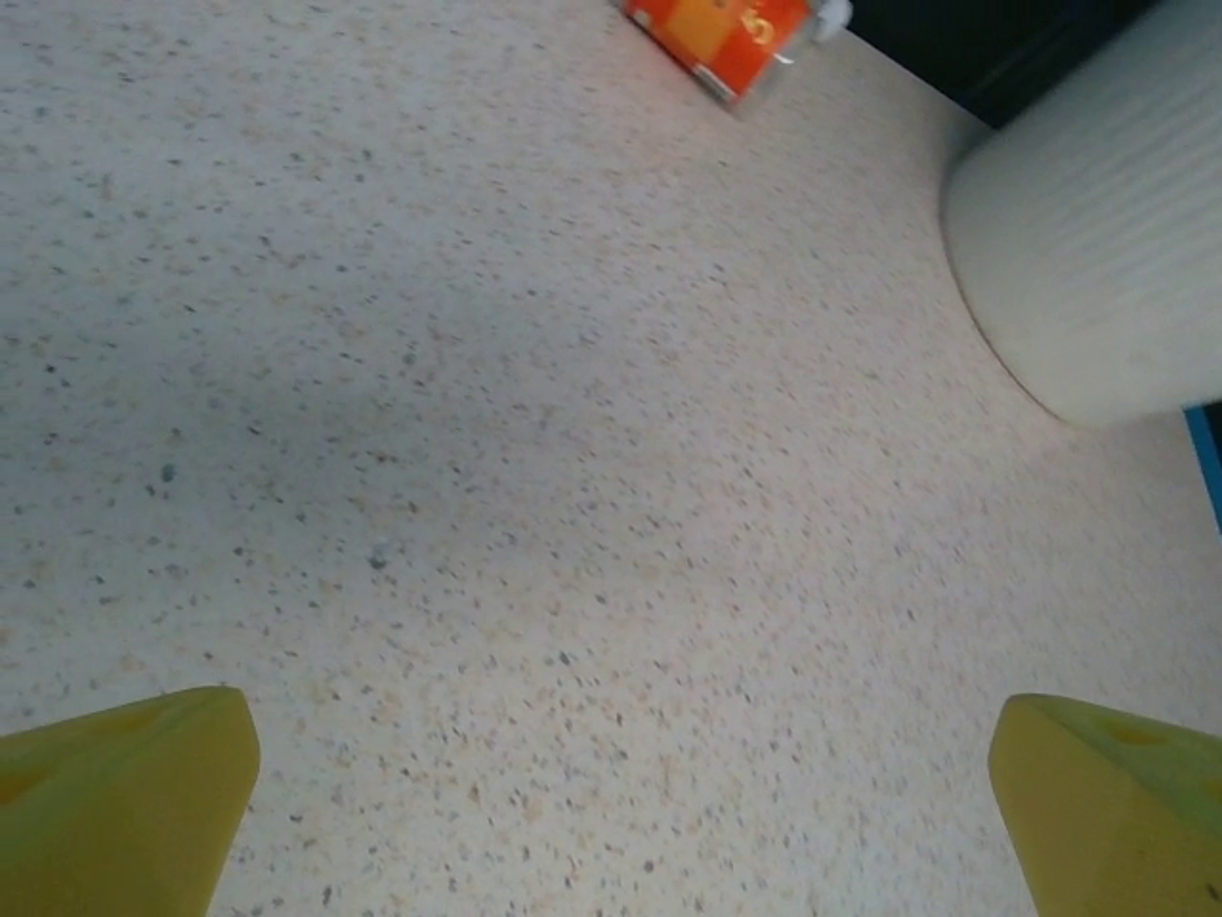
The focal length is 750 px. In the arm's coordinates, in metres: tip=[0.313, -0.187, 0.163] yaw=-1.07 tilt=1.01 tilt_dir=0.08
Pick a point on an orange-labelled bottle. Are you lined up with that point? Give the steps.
Orange-labelled bottle: pixel (722, 35)
Spot straight below the gripper: (334, 756)
Gap right in the image ≈ 0.122 m
Gap up in the image ≈ 0.328 m
Image right, in the arm's axes = (cos(yaw), sin(yaw)) = (cos(-1.07), sin(-1.07)) = (0.480, -0.877)
Image up, in the arm's axes = (-sin(yaw), cos(yaw)) = (0.877, 0.480)
Move = gap right × image right + gap up × image up = 0.122 × (0.480, -0.877) + 0.328 × (0.877, 0.480) = (0.346, 0.050) m
Target = tip + move = (0.313, -0.187) + (0.346, 0.050) = (0.659, -0.137) m
Length of the move = √(0.346² + 0.050²) = 0.350 m
Lined up (within 0.02 m)? 0.350 ≥ 0.02, so no
